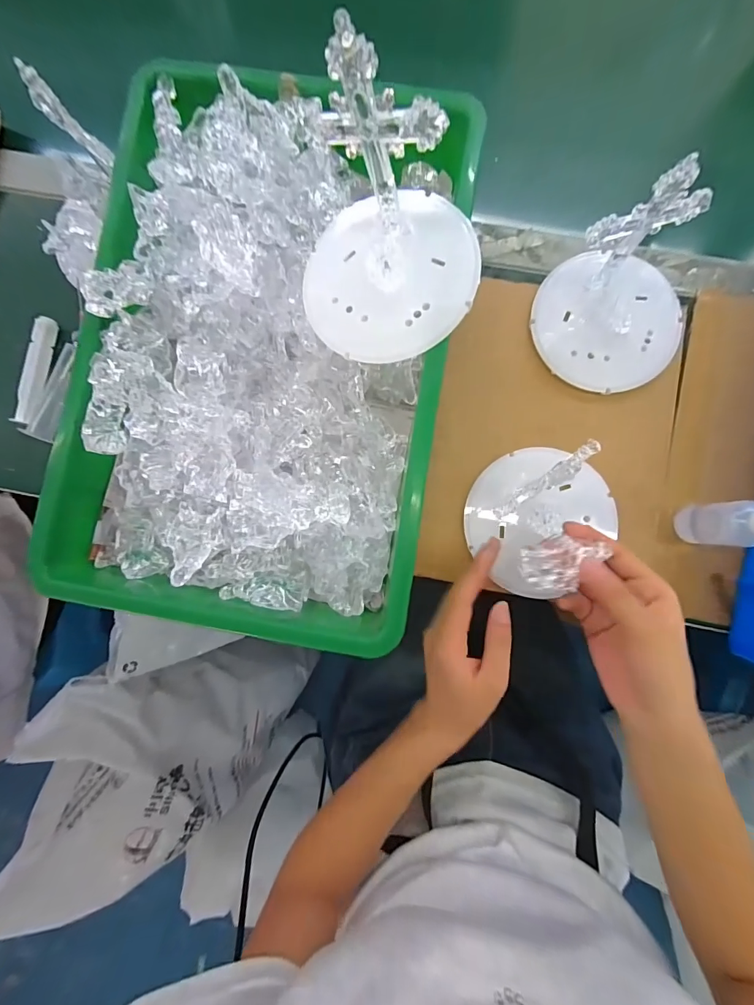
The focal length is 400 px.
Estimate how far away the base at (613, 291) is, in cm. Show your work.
Edge pixels: (711, 190), (552, 372)
Real size ~ 19.0 cm
Size in the image = sqrt((711 - 552)**2 + (372 - 190)**2) = 242 px
Depth = focal length * real size / size in the image = 400 * 19.0 / 242 = 31.4 cm
